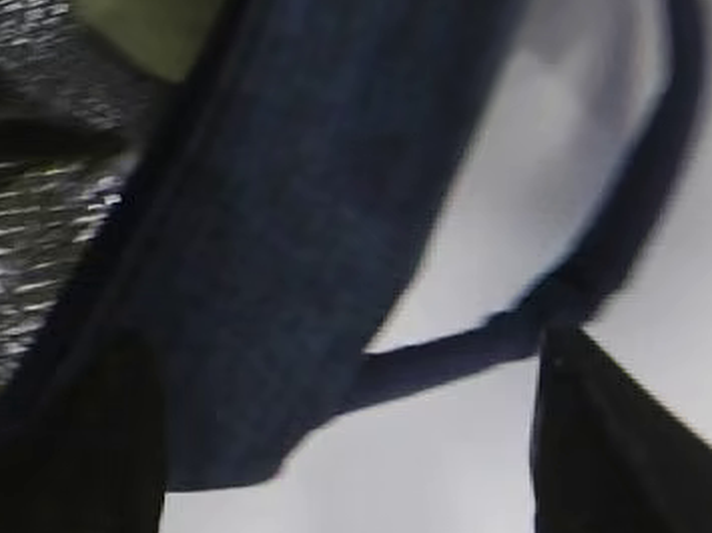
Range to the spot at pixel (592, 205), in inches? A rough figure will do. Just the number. 10
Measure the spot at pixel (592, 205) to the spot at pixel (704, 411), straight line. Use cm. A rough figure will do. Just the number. 6
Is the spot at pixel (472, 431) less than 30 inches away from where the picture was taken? yes
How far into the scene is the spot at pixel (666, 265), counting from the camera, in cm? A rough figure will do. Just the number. 25
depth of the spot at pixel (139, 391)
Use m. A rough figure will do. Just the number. 0.11
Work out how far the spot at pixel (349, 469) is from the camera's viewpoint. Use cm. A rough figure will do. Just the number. 30
